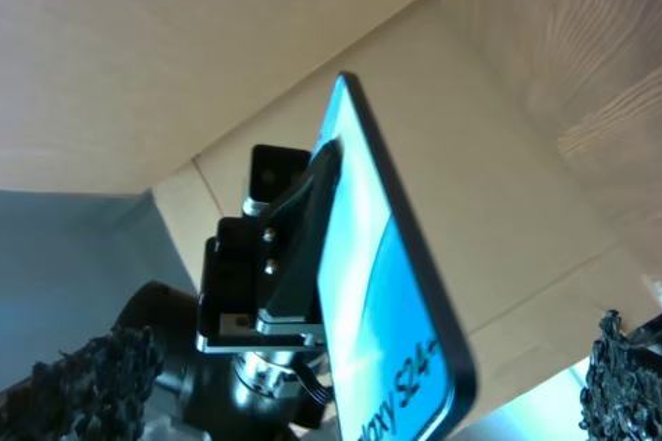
[request] vertical offset, wrist-cam image, gripper line to the phone at pixel (x=402, y=370)
Give it in mm. Digits only. Positive means up.
[reply] -16
[request] Tell me how much farther the gripper must advance to line up with the phone at pixel (x=402, y=370). Give it in mm. Digits only.
[reply] 11
[request] What's the sideways correction so the jaws line up with the phone at pixel (x=402, y=370)? Give it in mm. Digits only. Positive means left.
[reply] -7
